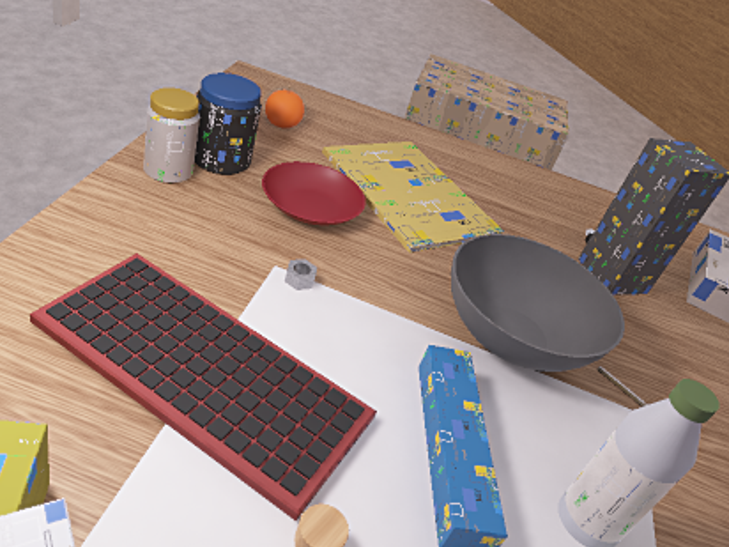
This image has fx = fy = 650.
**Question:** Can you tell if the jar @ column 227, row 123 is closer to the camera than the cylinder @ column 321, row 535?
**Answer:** No

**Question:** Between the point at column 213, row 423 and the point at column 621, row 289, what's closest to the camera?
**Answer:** Comparing the point at column 213, row 423 with the point at column 621, row 289, the nearer to the camera is the point at column 213, row 423.

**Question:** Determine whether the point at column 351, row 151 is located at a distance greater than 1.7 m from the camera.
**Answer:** No

